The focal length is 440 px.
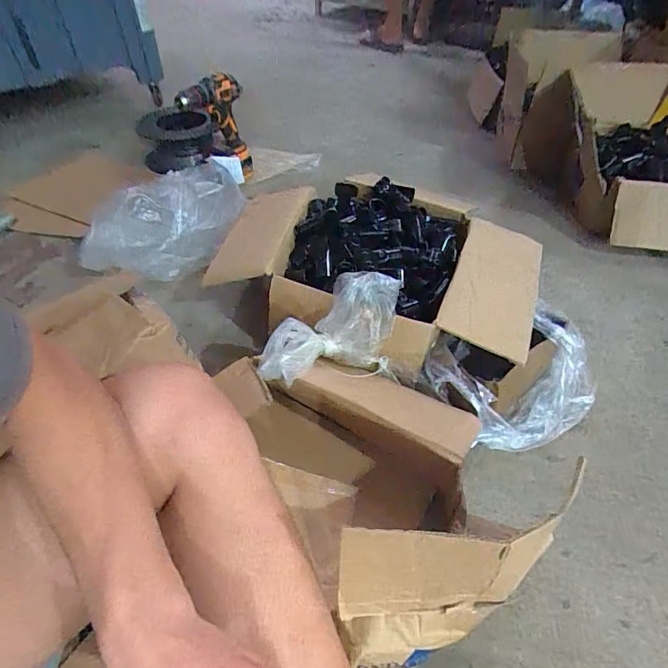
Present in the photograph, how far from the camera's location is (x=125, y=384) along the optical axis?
0.394 metres

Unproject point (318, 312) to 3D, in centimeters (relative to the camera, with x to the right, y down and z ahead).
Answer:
(-2.4, -3.4, 69.3)

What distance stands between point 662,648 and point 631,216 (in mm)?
762

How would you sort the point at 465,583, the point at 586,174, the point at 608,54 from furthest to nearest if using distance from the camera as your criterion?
the point at 608,54, the point at 586,174, the point at 465,583

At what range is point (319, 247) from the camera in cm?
78.0

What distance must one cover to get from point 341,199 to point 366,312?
382 mm

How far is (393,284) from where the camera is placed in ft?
2.084

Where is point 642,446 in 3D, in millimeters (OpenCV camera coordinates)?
(457, 167, 646)

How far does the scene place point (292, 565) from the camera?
393 millimetres

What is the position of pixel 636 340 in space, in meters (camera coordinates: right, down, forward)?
(0.536, 0.012, 0.772)

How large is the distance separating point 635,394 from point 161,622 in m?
0.737

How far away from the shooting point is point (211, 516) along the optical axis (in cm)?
38.3

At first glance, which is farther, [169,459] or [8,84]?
[8,84]

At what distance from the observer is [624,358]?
75.0 cm

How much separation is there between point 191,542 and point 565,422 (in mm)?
562

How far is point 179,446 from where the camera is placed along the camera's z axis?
39.3 cm

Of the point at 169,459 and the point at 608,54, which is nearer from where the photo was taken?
the point at 169,459

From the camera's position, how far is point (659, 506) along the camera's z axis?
590 mm

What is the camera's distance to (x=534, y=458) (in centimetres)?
63.8

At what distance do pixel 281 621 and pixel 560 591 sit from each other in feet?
1.174

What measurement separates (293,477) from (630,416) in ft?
1.757

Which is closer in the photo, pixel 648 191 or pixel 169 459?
pixel 169 459

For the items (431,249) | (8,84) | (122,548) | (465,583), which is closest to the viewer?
(122,548)
